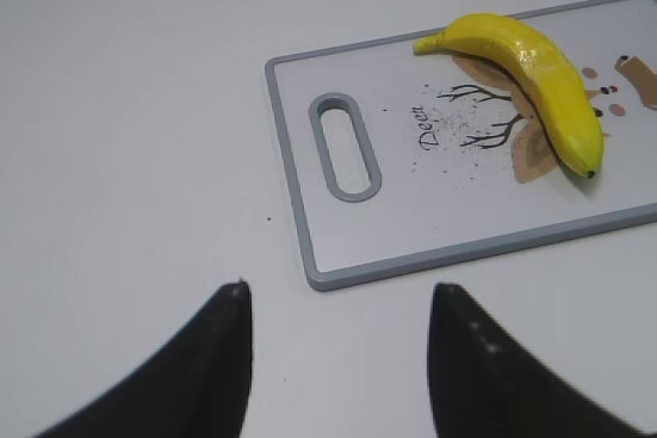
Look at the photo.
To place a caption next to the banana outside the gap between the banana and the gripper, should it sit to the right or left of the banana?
right

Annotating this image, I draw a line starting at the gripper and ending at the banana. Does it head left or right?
right

